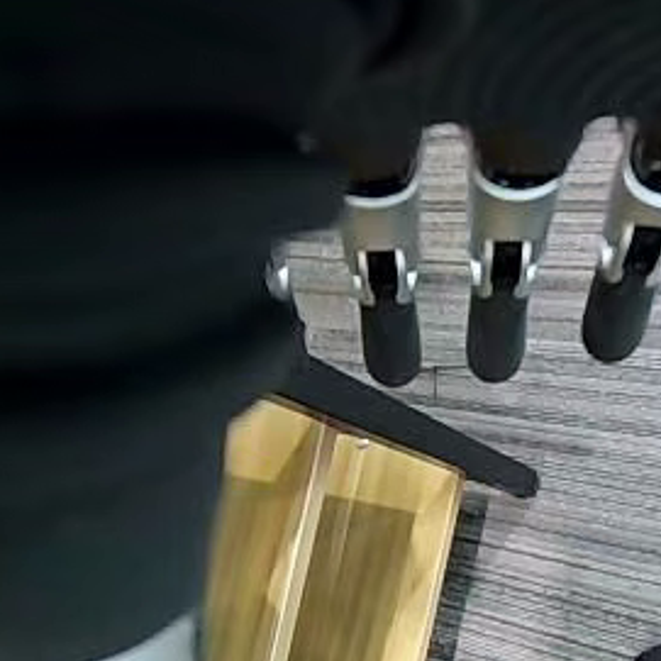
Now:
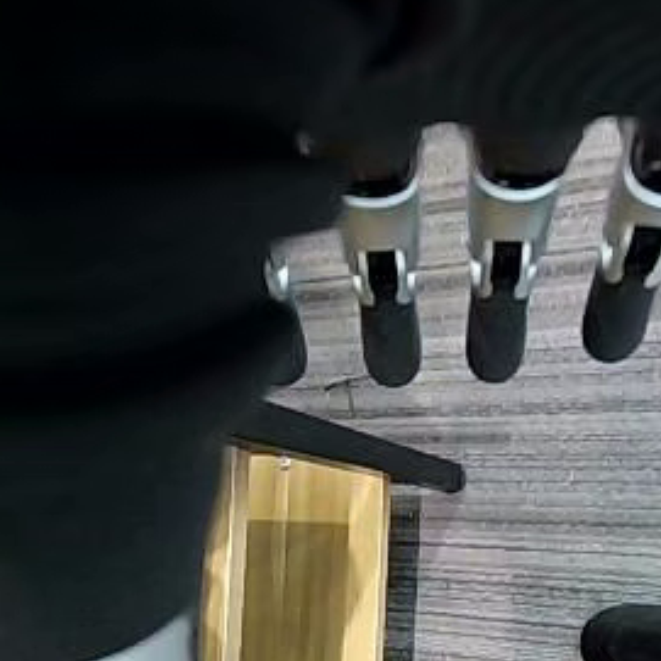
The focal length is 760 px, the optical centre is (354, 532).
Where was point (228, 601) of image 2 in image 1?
[293, 566]
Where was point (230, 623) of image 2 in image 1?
[288, 599]
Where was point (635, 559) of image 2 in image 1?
out of view
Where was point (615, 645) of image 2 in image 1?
out of view
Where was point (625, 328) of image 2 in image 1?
on the gripper
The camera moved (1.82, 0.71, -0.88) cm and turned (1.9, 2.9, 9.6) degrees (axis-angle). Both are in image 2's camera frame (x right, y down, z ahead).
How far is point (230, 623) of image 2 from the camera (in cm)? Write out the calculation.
In image 1: (288, 599)
Lens distortion: small
With the camera's turn undone = (288, 599) rotated by (-1.9, -2.9, -9.6) degrees = (263, 638)
Shift in x = 263 − 230 = 33 px
Pixels from centre = 263 − 354 = -91 px
Depth = (focal length × move right − pixels from centre × move ahead) / shift = (760 × 1.82 − (-91) × (-0.88)) / 33 = (1383.2 − 80.08) / 33 = 1303.12 / 33 = 39.5 cm
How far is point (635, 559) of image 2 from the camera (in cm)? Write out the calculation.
In image 1: out of view, so can't triangulate
Depth by eye ≈ 56.8 cm
